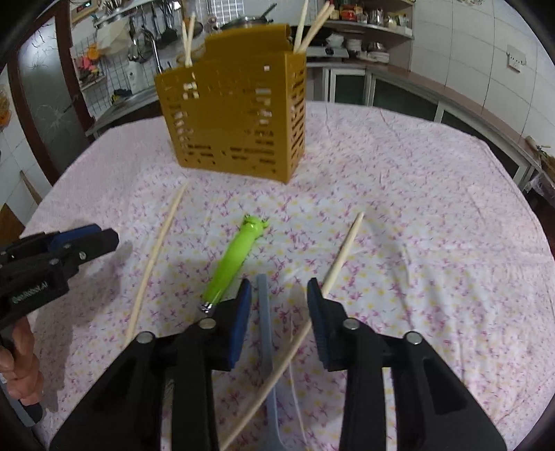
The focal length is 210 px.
Question: From the camera, how far is the surface at (197,96)? Measure in centimeters. Tell me briefly.
Answer: Depth: 17.1 cm.

Question: Distance between the surface at (252,186) and the surface at (328,241) please
Measure in centimeters. Tell me briefly.
Answer: Approximately 9.7 cm.

Question: Depth of the surface at (213,158) from the viewer? Measure in centimeters. Tell me briefly.
Answer: It's roughly 22.8 cm from the lens.

Question: What's the distance from my viewpoint to the surface at (328,241)? Measure in centimeters. Tell me briefly.
Answer: 17.1 cm.

